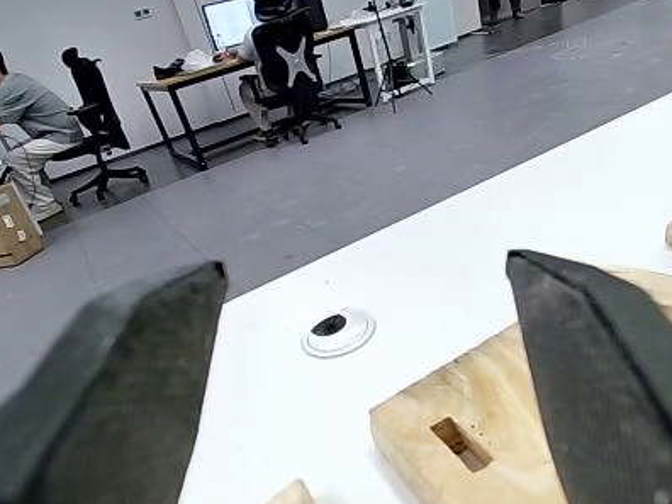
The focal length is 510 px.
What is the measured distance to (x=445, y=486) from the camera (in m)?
0.234

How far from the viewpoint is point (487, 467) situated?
9.24 inches

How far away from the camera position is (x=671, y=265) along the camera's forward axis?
383 mm

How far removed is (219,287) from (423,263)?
0.396 m

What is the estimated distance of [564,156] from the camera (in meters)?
0.632

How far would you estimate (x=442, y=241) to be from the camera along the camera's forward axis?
0.510 metres

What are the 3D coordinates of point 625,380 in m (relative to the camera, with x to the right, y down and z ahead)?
(0.034, 0.015, 0.060)

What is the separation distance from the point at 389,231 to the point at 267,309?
0.166m

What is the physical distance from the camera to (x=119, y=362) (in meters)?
0.064

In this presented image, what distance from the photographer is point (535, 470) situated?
0.228m

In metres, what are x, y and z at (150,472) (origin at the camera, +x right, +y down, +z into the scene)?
(-0.025, 0.030, 0.069)

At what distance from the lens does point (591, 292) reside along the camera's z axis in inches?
2.77

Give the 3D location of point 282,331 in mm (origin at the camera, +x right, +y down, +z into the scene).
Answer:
(-45, 67, 429)

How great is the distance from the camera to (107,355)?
0.062 meters
